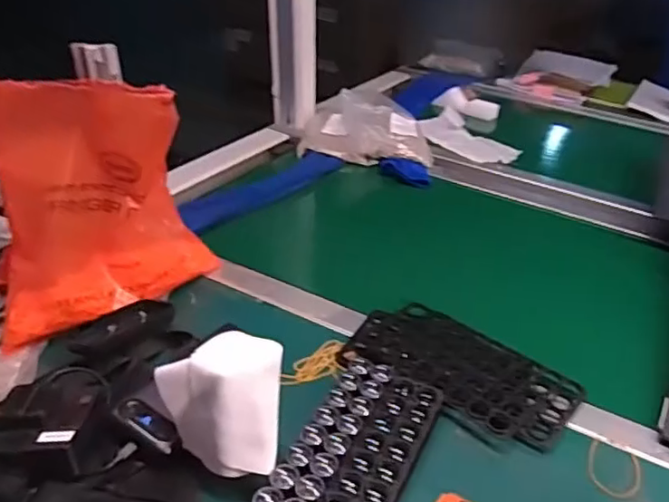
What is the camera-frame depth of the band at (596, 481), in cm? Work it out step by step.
Edge pixels: (592, 440), (635, 496)
Actual size across the view ≈ 6.6 cm
Apparent size = sqrt((635 - 592)^2 + (496 - 440)^2) = 71 px
Focal length ≈ 590 px
Distance from the camera = focal length * actual size / apparent size = 590 * 6.6 / 71 = 54.8 cm
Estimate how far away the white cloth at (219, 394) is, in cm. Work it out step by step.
Edge pixels: (223, 331), (224, 477)
Actual size across the view ≈ 12.1 cm
Apparent size = sqrt((224 - 223)^2 + (477 - 331)^2) = 146 px
Distance from the camera = focal length * actual size / apparent size = 590 * 12.1 / 146 = 48.9 cm
